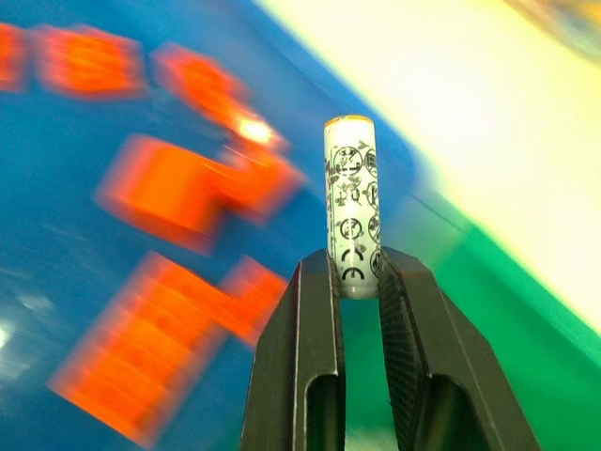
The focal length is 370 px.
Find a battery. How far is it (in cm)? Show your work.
Position in the image: (349, 206)
Endpoints: (349, 115), (355, 298)
Span in the image = sqrt((355 - 349)**2 + (298 - 115)**2) = 183 px
Real span ~ 4.9 cm
Depth = focal length * real span / span in the image = 370 * 4.9 / 183 = 9.9 cm
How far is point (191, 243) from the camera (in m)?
0.154
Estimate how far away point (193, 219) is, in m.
0.143
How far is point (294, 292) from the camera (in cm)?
7.7
